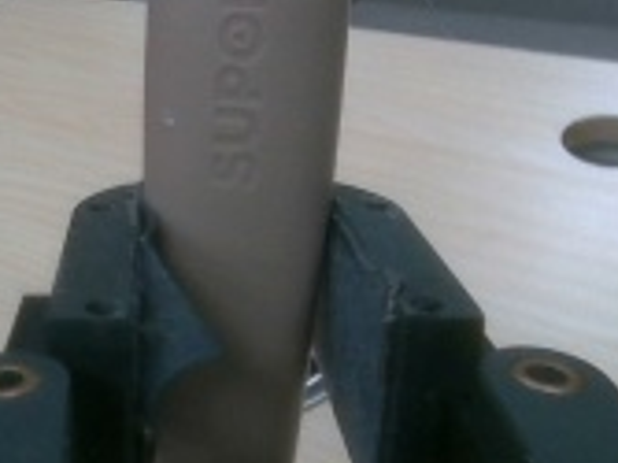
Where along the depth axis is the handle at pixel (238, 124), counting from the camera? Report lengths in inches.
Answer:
3.5 in
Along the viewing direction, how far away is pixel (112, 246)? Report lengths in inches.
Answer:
3.4 in
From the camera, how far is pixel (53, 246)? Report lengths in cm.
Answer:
43.1 cm
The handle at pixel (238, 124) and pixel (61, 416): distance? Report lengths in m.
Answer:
0.039 m
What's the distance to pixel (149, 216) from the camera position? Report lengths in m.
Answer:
0.099 m
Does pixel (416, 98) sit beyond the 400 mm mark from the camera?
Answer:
yes
